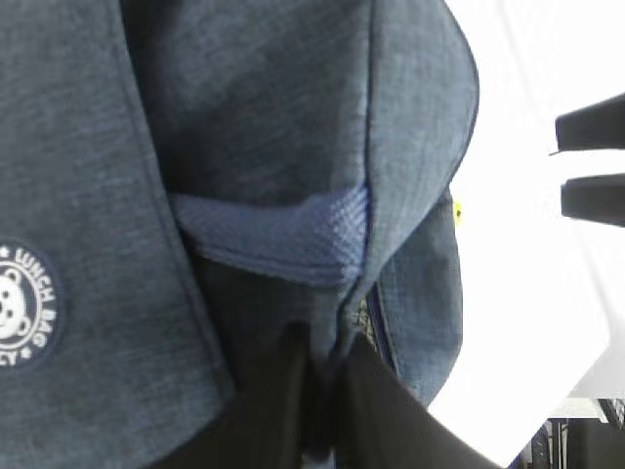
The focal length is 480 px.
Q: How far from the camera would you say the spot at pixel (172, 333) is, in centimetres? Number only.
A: 11.7
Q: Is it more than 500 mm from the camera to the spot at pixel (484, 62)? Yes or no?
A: Yes
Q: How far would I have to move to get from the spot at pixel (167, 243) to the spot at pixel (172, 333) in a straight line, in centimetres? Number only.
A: 2.2
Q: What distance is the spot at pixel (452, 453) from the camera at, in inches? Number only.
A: 2.6
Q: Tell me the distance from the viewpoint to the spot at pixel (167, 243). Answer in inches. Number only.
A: 4.5
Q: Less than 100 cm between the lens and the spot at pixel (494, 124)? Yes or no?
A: Yes
